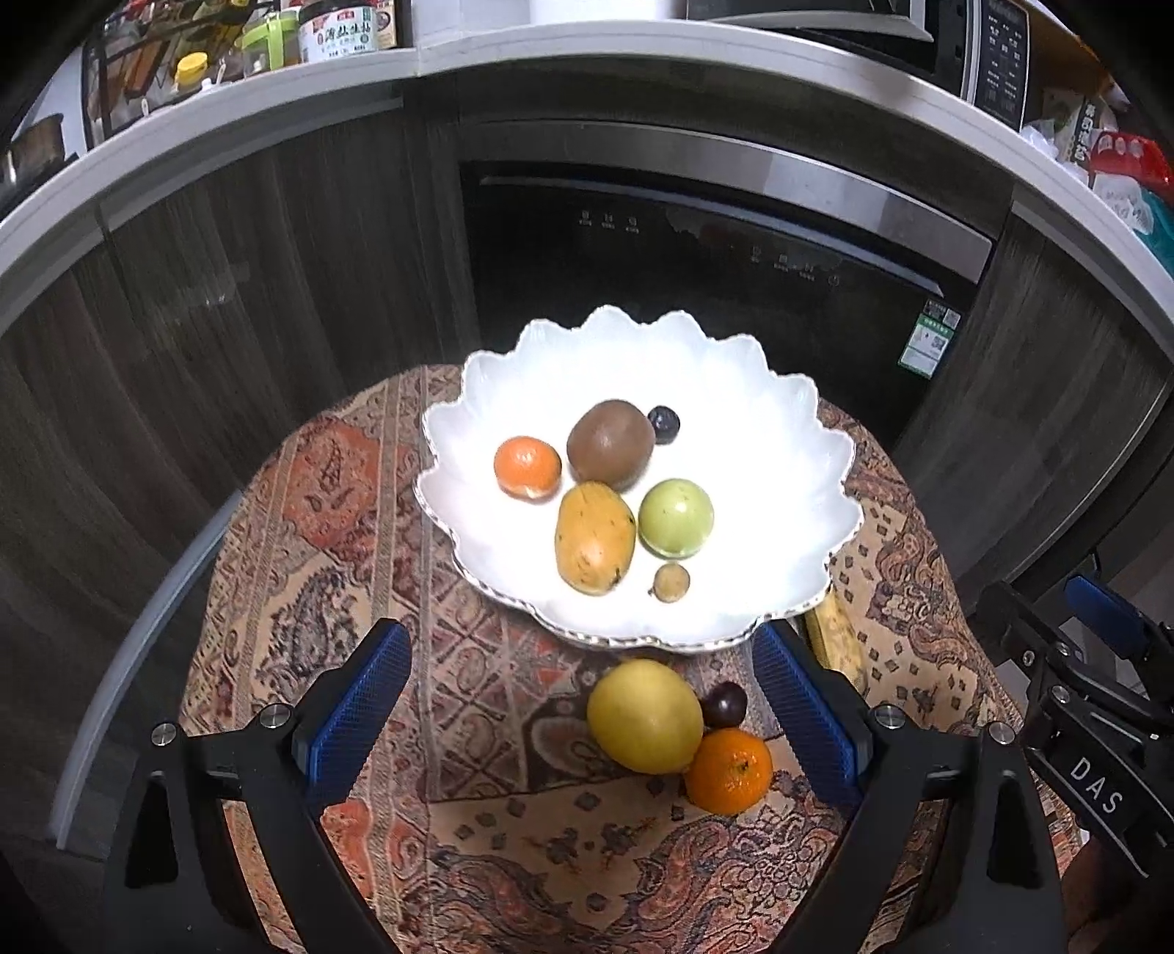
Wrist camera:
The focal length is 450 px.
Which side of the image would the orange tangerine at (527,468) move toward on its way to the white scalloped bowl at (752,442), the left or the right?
right
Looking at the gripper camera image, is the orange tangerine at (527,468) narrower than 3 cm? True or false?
False.
